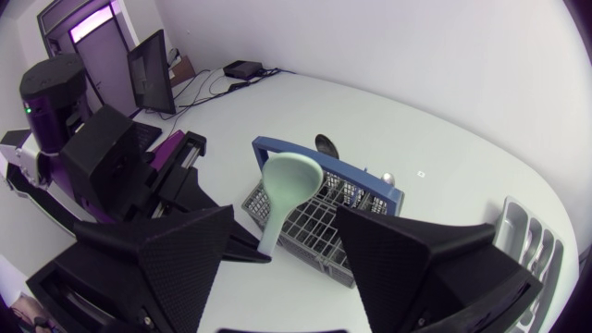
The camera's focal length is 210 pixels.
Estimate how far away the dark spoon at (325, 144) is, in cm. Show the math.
Physical size ~ 3.2 cm
Edge pixels: (314, 140), (337, 150)
Size in pixels = sqrt((337 - 314)**2 + (150 - 140)**2) = 25 px
Distance = focal length * physical size / size in pixels = 210 * 3.2 / 25 = 26.9 cm
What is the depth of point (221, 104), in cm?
88.7
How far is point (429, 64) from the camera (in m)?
0.480
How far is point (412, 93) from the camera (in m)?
0.593
